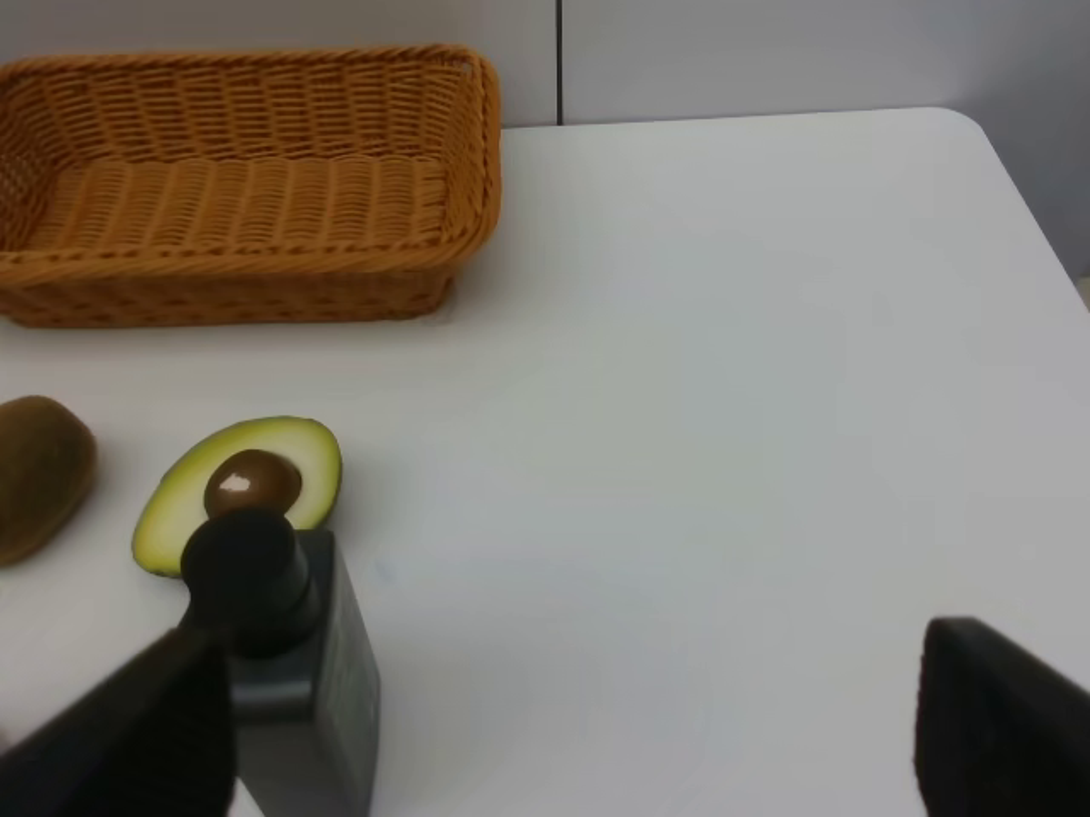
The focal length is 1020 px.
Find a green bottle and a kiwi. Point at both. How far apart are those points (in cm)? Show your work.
Green bottle: pixel (293, 673), depth ~ 30.2 cm
Kiwi: pixel (34, 477), depth ~ 45.4 cm
Offset across the image ~ 15.7 cm
Depth offset = 45.4 - 30.2 = 15.2 cm
Straight-line distance = sqrt(offset across the image**2 + depth offset**2) = sqrt(15.7**2 + 15.2**2) = 21.9 cm
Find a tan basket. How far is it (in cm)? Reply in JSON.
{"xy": [239, 189], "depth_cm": 62.8}
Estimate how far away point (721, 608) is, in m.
0.428
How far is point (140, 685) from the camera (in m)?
0.101
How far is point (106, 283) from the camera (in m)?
0.498
